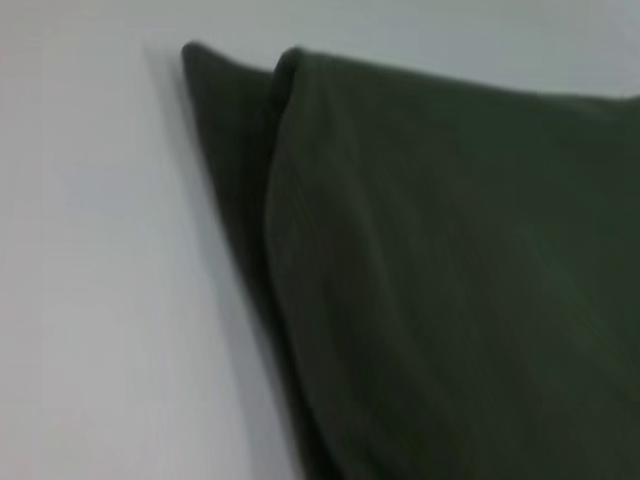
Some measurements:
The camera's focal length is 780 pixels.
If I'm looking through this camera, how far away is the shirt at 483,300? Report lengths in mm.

294

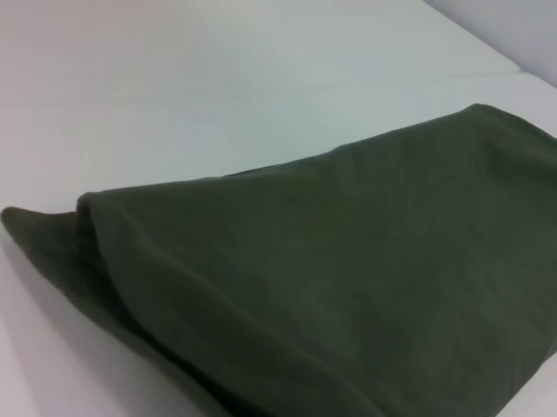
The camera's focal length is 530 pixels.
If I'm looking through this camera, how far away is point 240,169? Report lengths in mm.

395

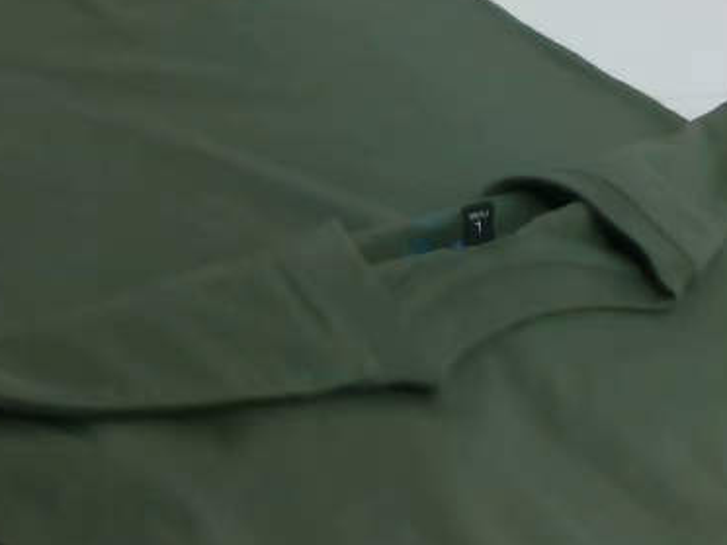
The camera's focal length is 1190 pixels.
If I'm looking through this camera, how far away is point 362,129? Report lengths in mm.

484

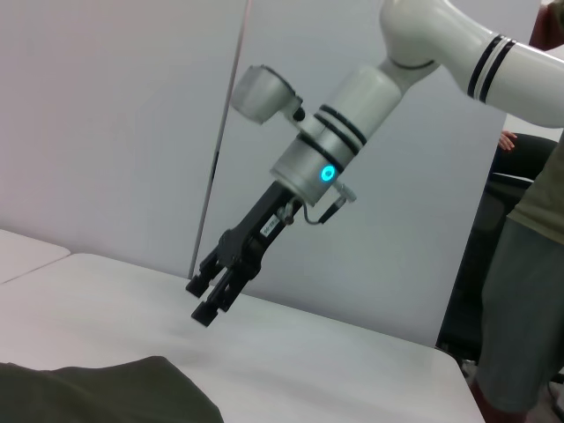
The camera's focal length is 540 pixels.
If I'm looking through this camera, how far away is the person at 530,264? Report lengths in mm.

1053

